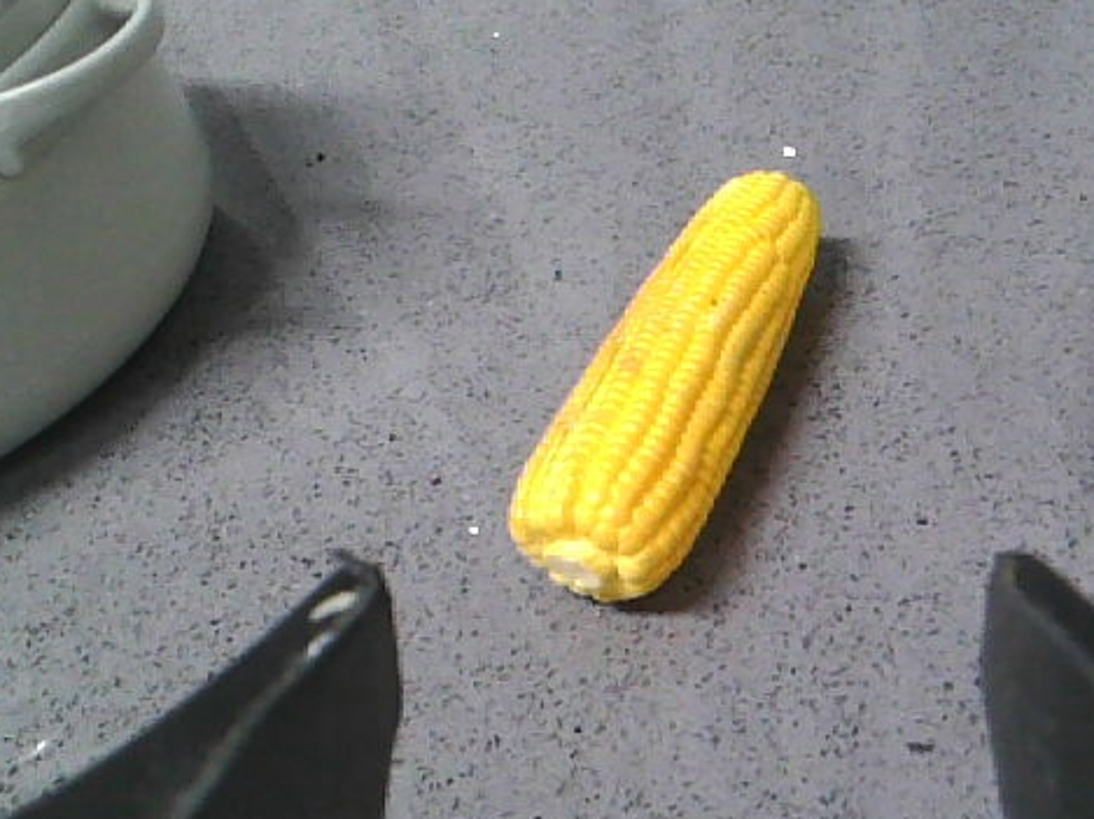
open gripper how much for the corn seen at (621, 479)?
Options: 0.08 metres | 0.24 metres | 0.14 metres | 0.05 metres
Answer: 0.05 metres
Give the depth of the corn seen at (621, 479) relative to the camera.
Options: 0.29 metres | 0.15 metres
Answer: 0.29 metres
